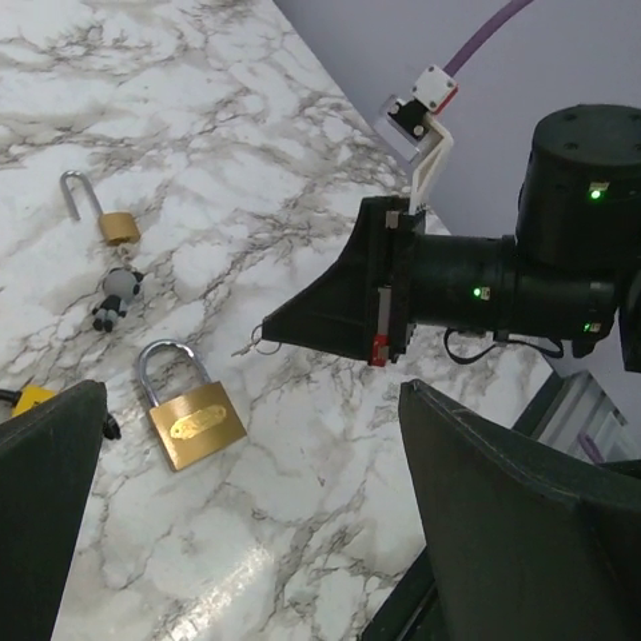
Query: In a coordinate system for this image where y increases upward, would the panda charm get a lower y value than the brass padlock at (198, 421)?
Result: No
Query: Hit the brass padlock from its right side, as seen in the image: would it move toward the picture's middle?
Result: No
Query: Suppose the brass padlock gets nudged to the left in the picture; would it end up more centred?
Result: No
